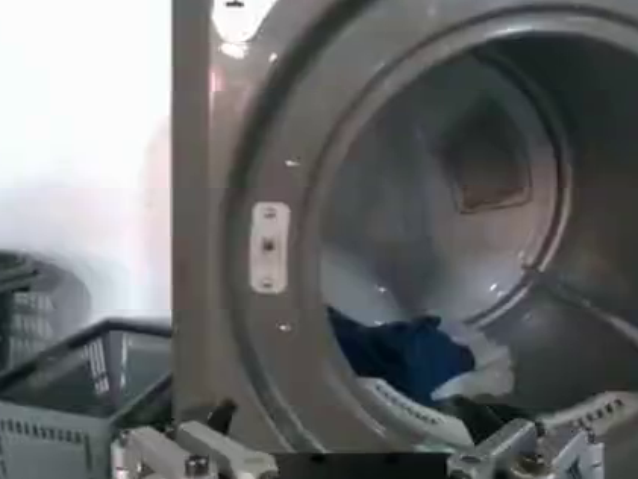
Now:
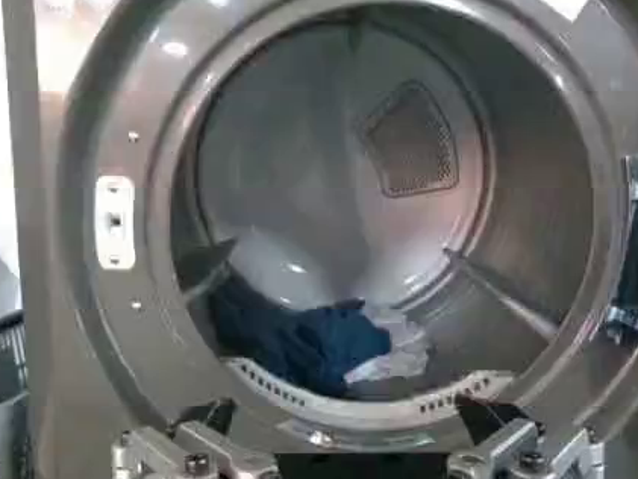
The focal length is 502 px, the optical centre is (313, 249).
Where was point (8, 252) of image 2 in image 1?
[79, 266]
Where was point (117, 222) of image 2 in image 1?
[270, 246]
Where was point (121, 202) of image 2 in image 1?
[276, 227]
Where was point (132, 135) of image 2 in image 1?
[289, 163]
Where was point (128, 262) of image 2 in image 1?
[279, 286]
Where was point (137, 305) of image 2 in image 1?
[285, 327]
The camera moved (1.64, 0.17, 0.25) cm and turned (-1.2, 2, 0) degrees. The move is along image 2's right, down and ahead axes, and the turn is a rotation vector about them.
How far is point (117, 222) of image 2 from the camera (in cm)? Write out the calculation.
Match in image 1: (270, 246)
Lens distortion: small
Without the rotation = (270, 246) rotated by (1.2, -2, 0) degrees = (252, 235)
Shift in x = 252 - 117 = 135 px
Pixels from centre = 252 - 313 = -61 px
Depth = (focal length * move right - pixels from centre * move ahead) / shift = (502 * 1.64 - (-61) * 0.25) / 135 = (823.28 - (-15.25)) / 135 = 838.53 / 135 = 6.2 cm
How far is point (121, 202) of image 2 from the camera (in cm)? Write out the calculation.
Match in image 1: (276, 227)
Lens distortion: small
Without the rotation = (276, 227) rotated by (1.2, -2, 0) degrees = (258, 216)
Shift in x = 258 - 121 = 137 px
Pixels from centre = 258 - 313 = -55 px
Depth = (focal length * move right - pixels from centre * move ahead) / shift = (502 * 1.64 - (-55) * 0.25) / 137 = (823.28 - (-13.75)) / 137 = 837.03 / 137 = 6.1 cm
